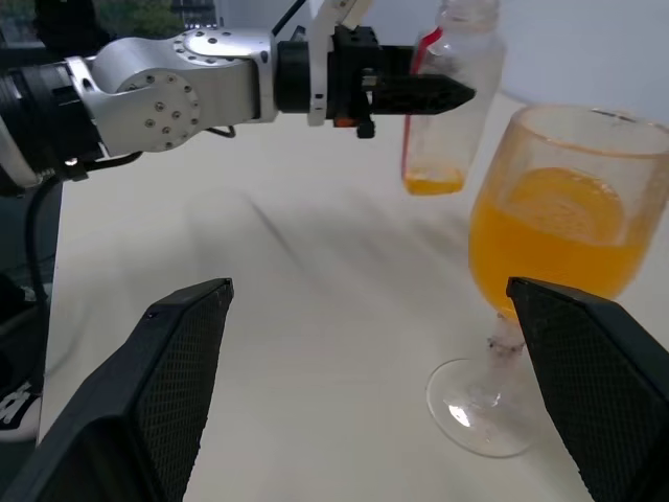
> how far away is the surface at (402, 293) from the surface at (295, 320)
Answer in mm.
Approx. 91 mm
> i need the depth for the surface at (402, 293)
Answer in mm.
Approx. 334 mm
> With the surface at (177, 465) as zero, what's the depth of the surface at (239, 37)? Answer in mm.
Approx. 212 mm
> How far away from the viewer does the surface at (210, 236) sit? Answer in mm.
Approx. 389 mm
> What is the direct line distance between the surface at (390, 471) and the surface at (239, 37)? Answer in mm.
Approx. 287 mm
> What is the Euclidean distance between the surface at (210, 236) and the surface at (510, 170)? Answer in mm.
Approx. 291 mm
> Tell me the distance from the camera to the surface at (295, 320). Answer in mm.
Approx. 305 mm
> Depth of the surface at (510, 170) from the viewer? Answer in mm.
Approx. 164 mm
